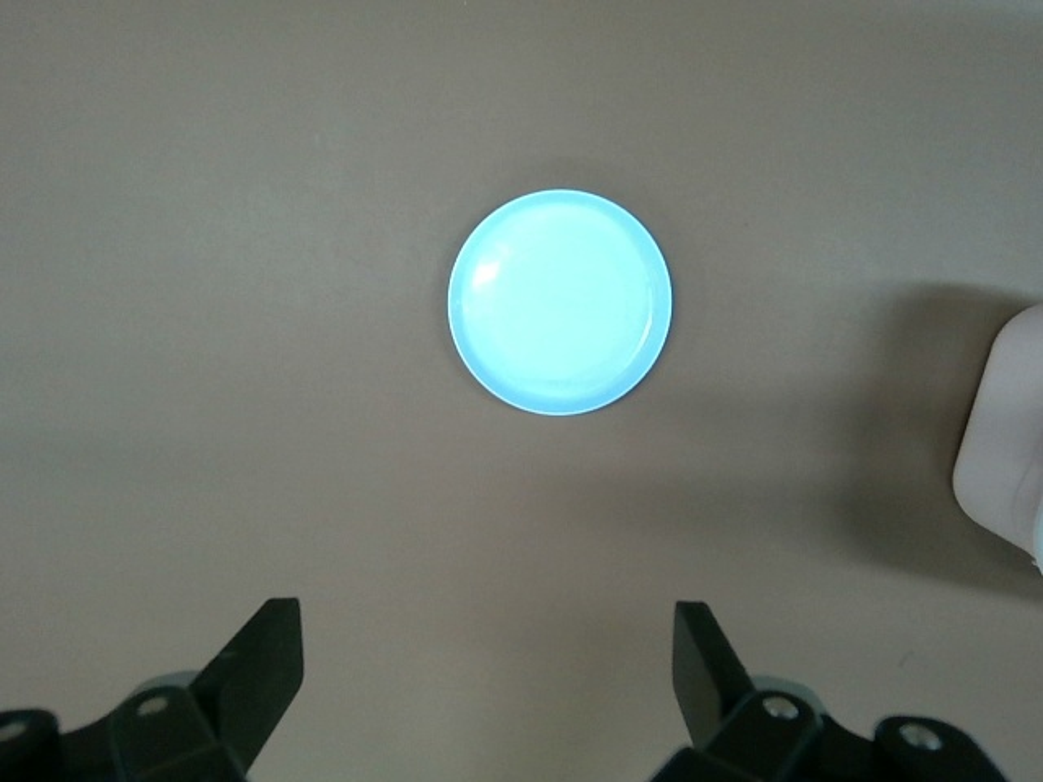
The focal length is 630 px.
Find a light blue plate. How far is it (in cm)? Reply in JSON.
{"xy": [558, 300], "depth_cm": 53.6}
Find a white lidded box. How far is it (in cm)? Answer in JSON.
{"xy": [1003, 439], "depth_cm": 48.4}
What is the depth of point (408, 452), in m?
0.563
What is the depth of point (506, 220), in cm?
52.3
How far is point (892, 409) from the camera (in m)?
0.546
